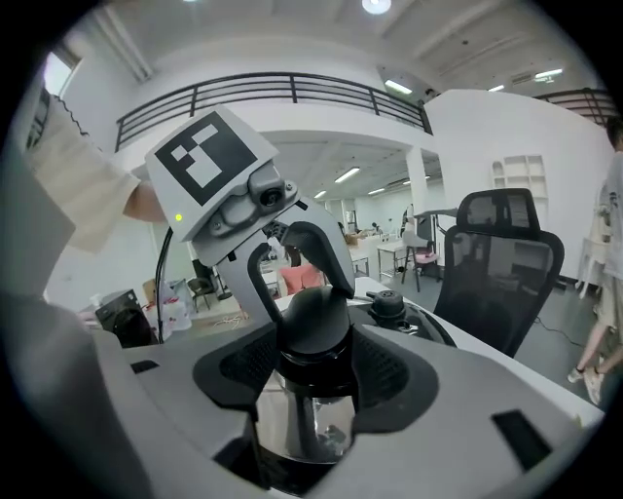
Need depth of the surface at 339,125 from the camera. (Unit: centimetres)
Maybe 197.3 cm.
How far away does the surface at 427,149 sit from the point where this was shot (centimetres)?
That's 246.6 cm.
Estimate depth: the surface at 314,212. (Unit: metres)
The camera is 0.150 m from the surface at 314,212.
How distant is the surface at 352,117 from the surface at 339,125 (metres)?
Around 0.348 m.
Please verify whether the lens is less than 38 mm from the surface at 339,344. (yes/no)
no
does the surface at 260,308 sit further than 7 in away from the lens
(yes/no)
no
